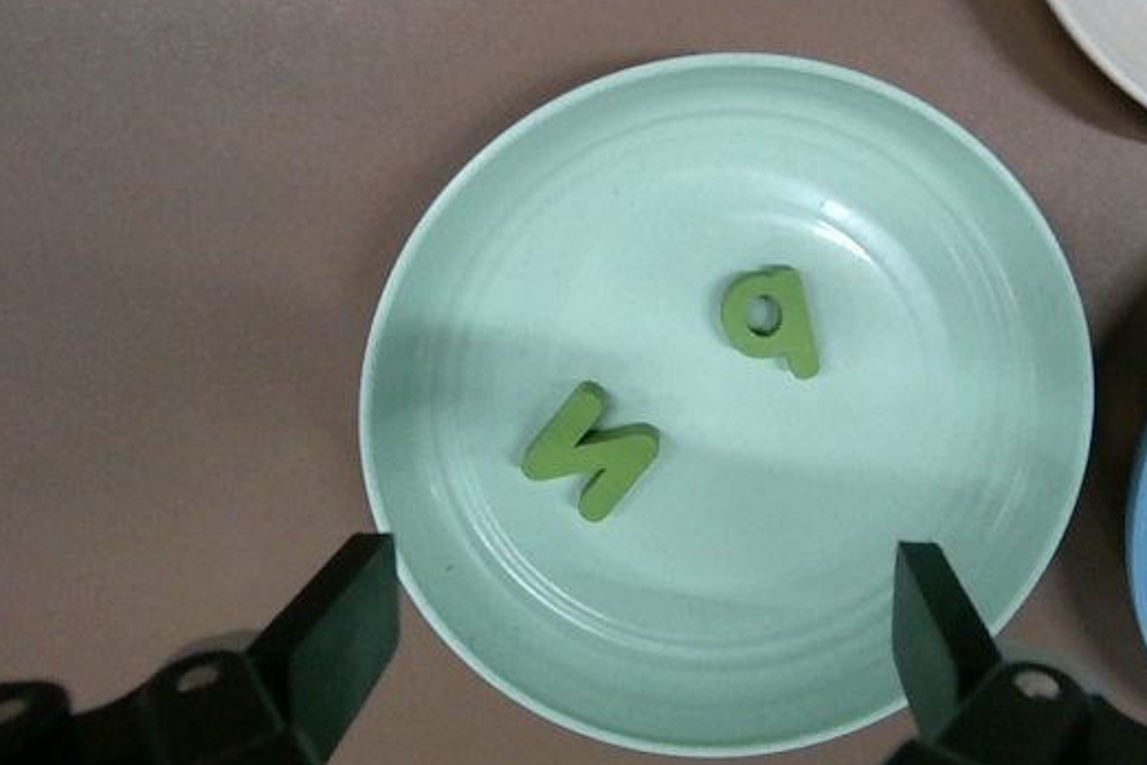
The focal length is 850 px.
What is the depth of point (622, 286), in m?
0.240
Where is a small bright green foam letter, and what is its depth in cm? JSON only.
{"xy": [570, 447], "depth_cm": 24.0}
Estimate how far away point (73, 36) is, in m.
0.222
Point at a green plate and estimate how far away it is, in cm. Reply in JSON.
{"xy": [702, 623], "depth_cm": 25.8}
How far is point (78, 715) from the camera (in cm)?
10.6
